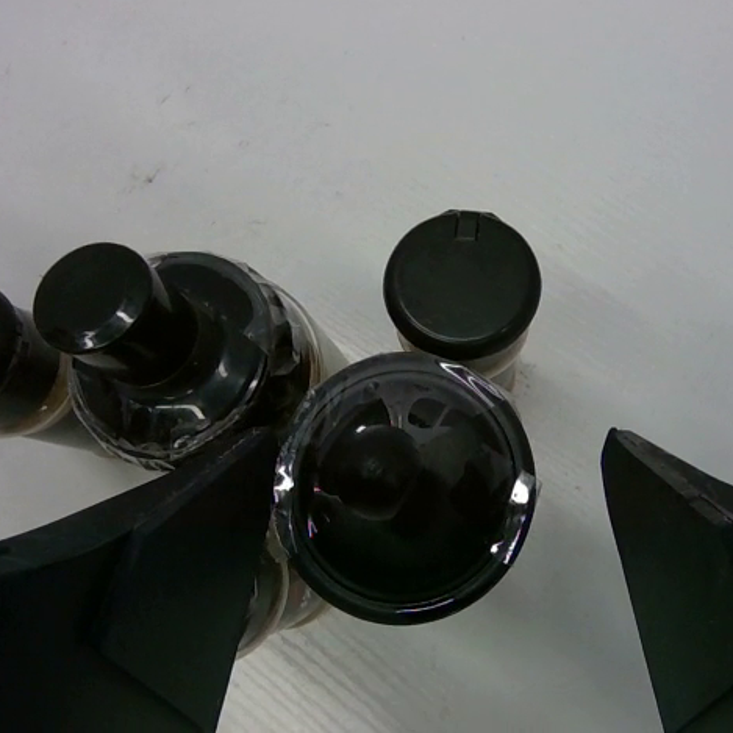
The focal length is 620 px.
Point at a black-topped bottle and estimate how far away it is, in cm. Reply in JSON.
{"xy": [194, 350], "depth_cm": 14.2}
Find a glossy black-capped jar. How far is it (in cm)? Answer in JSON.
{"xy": [405, 475], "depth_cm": 10.4}
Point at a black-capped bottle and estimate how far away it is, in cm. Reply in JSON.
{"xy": [2, 374], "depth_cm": 16.1}
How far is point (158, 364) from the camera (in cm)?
13.4
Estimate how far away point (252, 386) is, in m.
0.148
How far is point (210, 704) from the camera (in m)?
0.107
